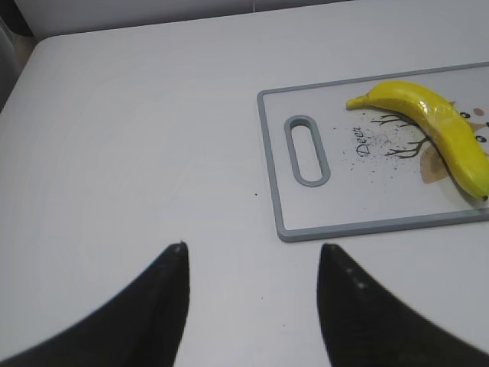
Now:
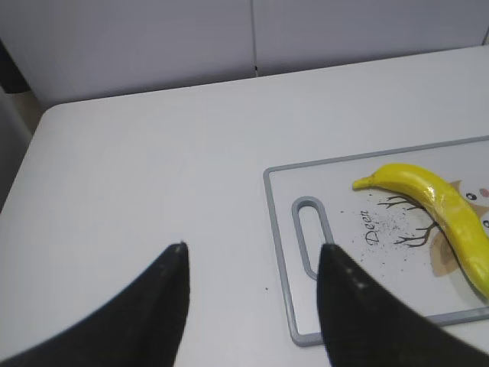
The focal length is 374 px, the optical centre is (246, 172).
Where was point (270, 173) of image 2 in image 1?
[264, 96]
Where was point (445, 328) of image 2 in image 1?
[431, 228]
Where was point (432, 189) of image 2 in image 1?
[425, 103]
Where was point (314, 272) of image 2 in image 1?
[303, 180]
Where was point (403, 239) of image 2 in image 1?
[394, 151]
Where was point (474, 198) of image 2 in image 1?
[468, 116]
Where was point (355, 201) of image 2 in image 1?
[348, 119]
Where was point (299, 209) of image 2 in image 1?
[292, 127]
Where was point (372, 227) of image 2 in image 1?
[364, 141]
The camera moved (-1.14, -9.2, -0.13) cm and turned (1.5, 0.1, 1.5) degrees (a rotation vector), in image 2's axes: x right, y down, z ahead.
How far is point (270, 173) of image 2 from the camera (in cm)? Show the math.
Same point in image 1: (264, 96)
Lens distortion: small
Without the rotation = (264, 96) rotated by (-1.5, -0.1, -1.5) degrees = (261, 106)
Parallax in y = 106 - 173 = -67 px
Pixels from centre = 106 - 172 = -66 px
Depth = (focal length * move down - pixels from centre * move ahead) / parallax = (374 * (-9.2) - (-66) * (-0.13)) / (-67) = (-3440.8 - 8.58) / (-67) = -3449.38 / (-67) = 51.5 cm
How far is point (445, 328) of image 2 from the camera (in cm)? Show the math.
Same point in image 1: (431, 228)
Lens distortion: small
Without the rotation = (431, 228) rotated by (-1.5, -0.1, -1.5) degrees = (432, 233)
Parallax in y = 233 - 328 = -95 px
Pixels from centre = 233 - 172 = 61 px
Depth = (focal length * move down - pixels from centre * move ahead) / parallax = (374 * (-9.2) - 61 * (-0.13)) / (-95) = (-3440.8 - (-7.93)) / (-95) = -3432.87 / (-95) = 36.1 cm
